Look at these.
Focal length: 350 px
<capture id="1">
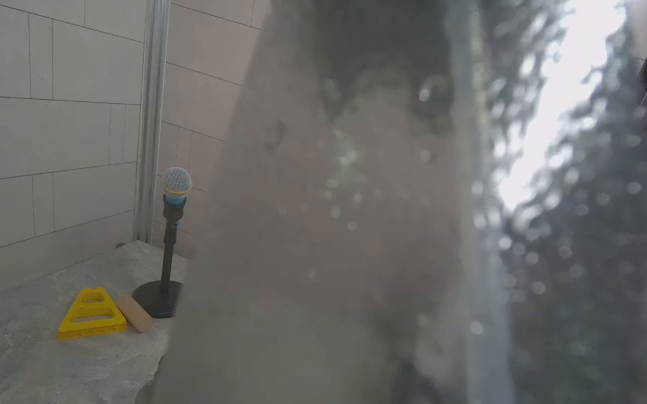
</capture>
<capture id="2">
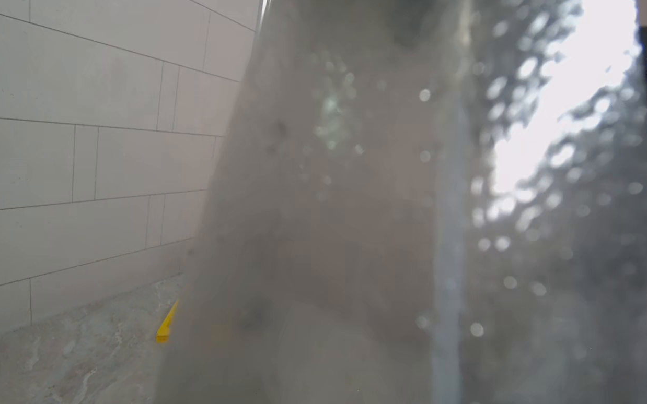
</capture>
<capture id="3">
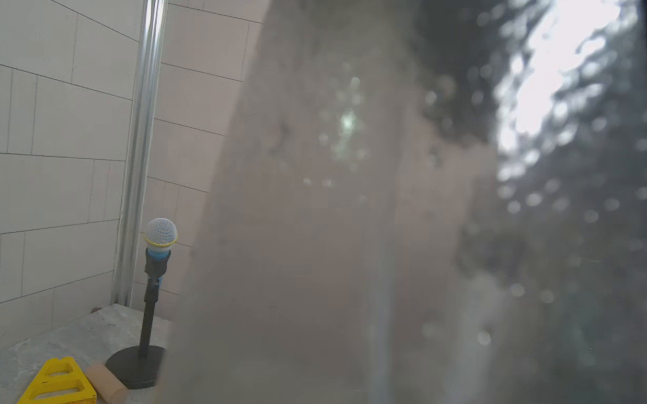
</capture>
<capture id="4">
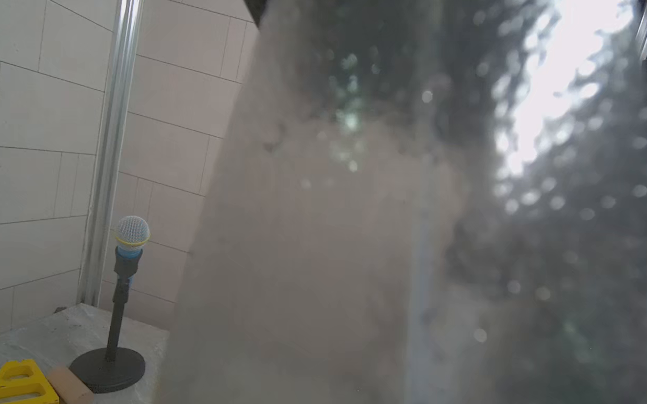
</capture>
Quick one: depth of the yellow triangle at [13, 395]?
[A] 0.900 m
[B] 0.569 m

[B]

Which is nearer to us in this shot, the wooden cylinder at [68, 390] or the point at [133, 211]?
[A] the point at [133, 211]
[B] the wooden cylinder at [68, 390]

[B]

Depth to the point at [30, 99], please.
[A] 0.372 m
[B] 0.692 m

[B]

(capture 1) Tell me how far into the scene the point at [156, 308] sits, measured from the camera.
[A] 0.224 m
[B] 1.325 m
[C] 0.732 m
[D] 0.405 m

[C]

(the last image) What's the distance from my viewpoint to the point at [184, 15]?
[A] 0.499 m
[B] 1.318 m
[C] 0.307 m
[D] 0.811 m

[D]

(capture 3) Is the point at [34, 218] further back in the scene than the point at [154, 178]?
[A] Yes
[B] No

[B]

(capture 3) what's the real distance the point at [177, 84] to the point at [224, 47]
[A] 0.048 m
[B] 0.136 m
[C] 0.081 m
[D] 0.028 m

[B]

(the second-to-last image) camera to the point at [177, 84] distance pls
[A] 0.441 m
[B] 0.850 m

[B]

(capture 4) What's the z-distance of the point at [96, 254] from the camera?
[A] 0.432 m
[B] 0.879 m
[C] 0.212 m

[B]

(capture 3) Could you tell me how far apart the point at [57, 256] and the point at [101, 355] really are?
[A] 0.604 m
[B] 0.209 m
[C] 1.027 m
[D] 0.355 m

[B]

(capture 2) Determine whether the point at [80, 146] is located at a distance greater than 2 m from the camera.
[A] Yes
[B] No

[B]

